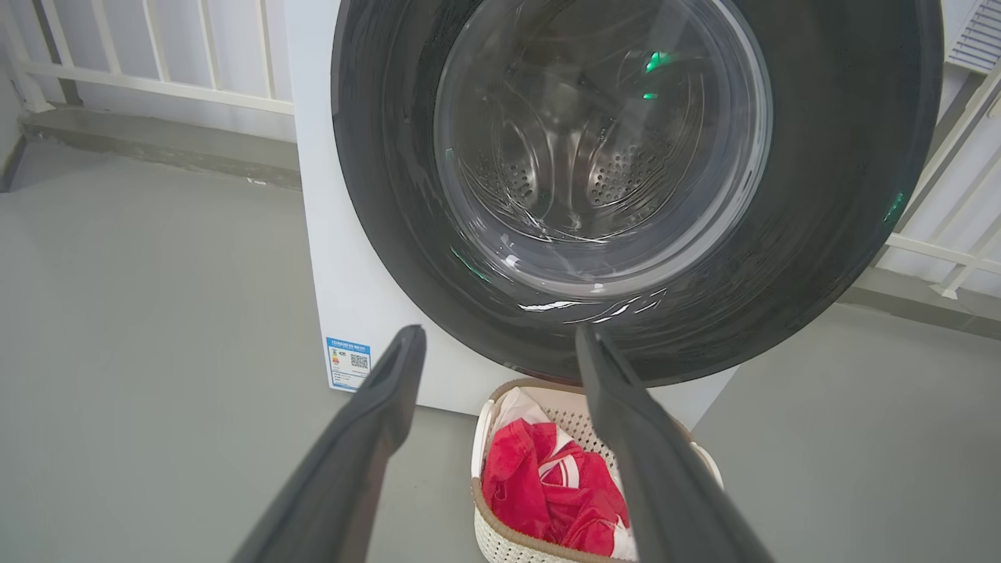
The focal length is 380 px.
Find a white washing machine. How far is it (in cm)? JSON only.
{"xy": [627, 165], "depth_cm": 42.4}
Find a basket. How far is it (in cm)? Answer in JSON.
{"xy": [505, 544], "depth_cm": 39.8}
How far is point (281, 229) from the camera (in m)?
1.082
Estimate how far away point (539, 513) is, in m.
0.490
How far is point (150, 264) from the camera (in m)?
0.858
